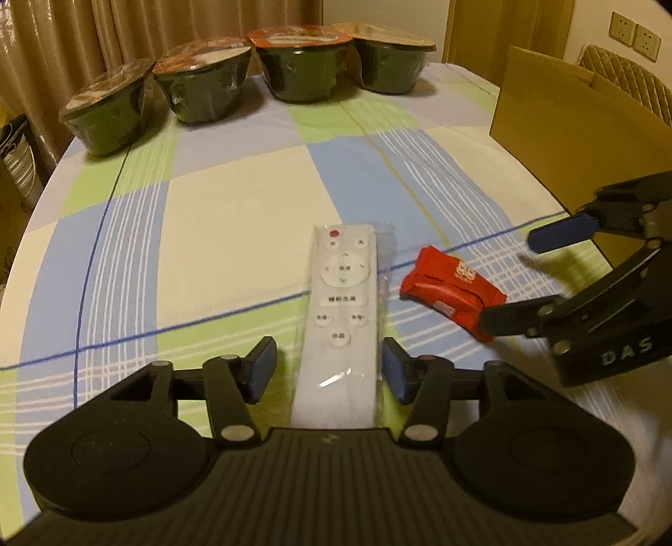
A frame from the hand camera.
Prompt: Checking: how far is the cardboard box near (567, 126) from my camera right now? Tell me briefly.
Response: Depth: 9 inches.

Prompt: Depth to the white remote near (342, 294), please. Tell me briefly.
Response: Maybe 7 inches.

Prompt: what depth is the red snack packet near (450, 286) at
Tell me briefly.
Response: Roughly 7 inches.

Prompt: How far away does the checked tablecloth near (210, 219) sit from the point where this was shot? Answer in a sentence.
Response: I'd say 9 inches.

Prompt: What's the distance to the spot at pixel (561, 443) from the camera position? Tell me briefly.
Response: Around 2 inches.

